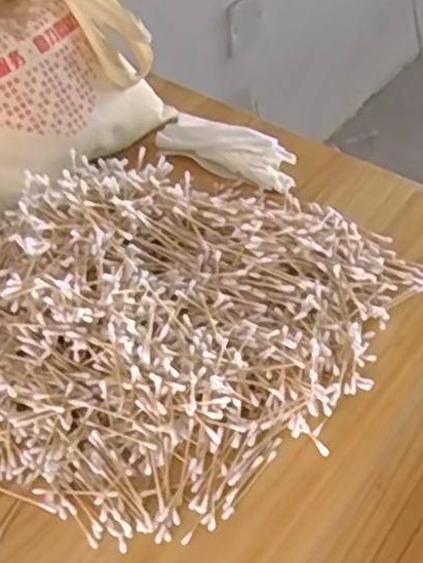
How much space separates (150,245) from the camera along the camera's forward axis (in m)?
0.711

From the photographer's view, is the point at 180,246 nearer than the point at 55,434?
No

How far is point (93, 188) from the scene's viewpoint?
0.705m

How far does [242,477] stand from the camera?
0.557 m

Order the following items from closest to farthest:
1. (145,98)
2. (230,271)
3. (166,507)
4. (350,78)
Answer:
(166,507) < (230,271) < (145,98) < (350,78)

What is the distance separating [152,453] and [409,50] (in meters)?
1.157

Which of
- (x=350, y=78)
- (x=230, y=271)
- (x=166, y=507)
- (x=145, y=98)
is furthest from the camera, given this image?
(x=350, y=78)

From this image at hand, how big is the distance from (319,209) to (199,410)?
29.4 cm

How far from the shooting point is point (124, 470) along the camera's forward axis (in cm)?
55.4

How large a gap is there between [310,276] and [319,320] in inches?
2.44

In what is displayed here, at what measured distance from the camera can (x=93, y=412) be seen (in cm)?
58.2

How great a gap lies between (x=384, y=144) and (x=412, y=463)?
1.161 meters

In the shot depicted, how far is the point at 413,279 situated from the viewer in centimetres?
69.1

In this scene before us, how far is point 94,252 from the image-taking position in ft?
2.183

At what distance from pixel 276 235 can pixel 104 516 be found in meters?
0.322

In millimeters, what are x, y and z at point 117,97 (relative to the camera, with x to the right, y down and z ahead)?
(-103, -198, 805)

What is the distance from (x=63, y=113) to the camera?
759 millimetres

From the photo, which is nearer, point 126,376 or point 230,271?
point 126,376

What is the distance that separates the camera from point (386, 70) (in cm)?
149.3

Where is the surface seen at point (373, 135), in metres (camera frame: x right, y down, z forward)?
(0.360, -0.319, 1.604)

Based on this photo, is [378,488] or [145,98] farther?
[145,98]

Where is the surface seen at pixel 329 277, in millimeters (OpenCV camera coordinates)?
(114, -3, 679)

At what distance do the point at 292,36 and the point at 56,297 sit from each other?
98.8 centimetres
